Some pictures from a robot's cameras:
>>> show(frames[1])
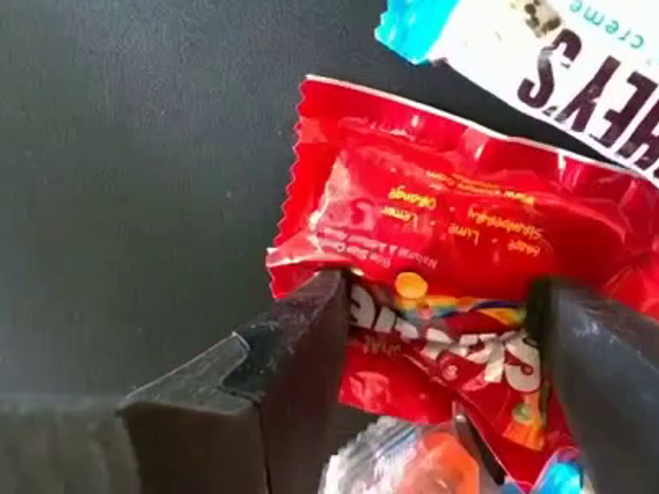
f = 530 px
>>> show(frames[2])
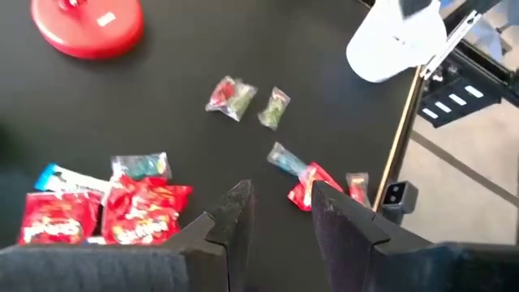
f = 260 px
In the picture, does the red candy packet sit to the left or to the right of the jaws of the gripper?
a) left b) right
a
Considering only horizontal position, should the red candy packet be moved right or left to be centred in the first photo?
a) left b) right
a
